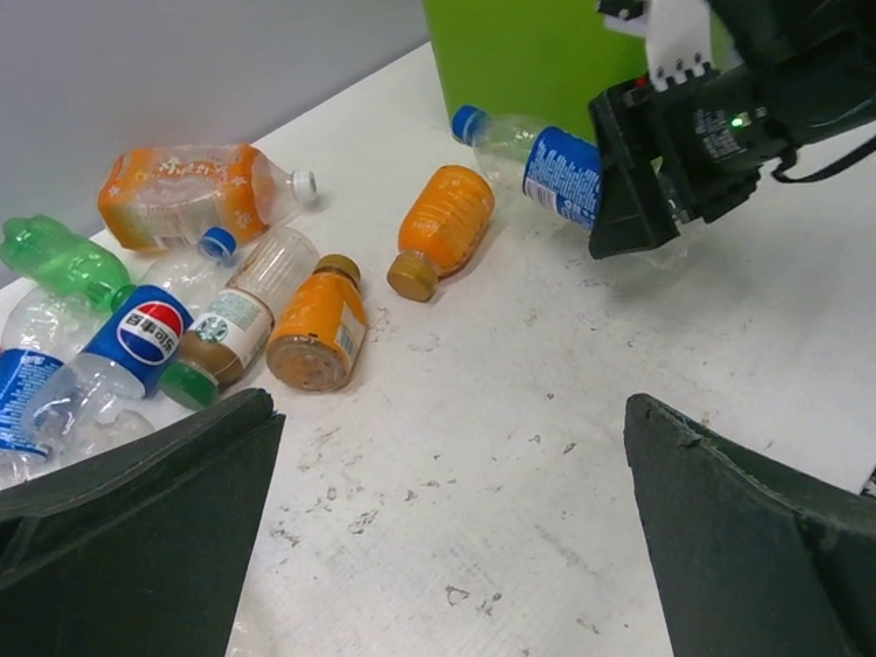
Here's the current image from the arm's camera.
[INFO] the orange bottle at (x=444, y=225) range from camera: 19.4in
[INFO] the orange bottle at (x=444, y=225) real width: 2.5in
[INFO] which nearer the white cap or the Pepsi bottle at (x=114, y=370): the Pepsi bottle
[INFO] longest side of the orange bottle at (x=444, y=225): 4.9in
[INFO] the blue label at (x=561, y=174) distance from lens: 17.5in
[INFO] 3D distance between the white cap at (x=303, y=184) and the blue label at (x=561, y=174): 10.8in
